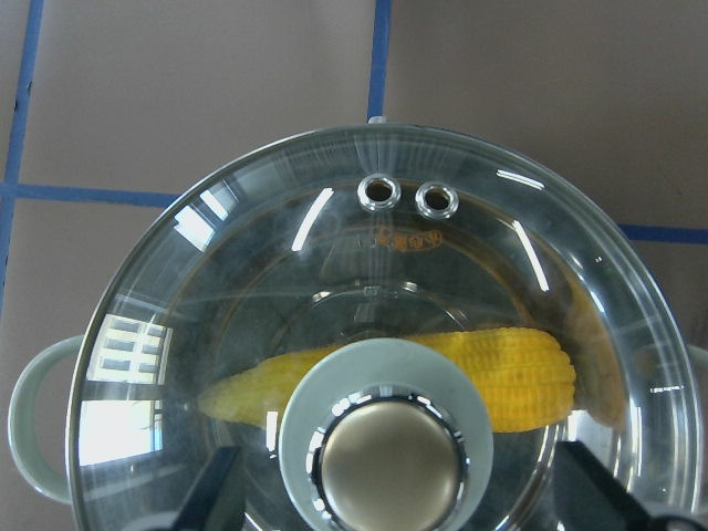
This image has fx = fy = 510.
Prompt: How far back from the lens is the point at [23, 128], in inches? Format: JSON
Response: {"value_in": 13.8}

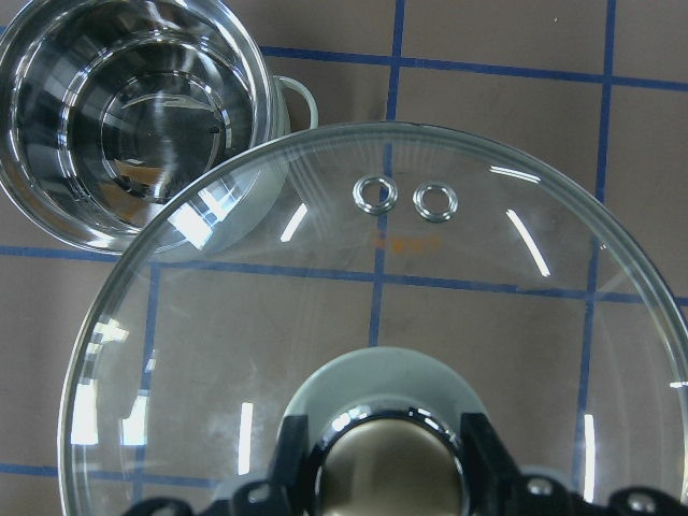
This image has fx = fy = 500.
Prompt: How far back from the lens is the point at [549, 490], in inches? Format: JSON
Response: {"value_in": 4.3}

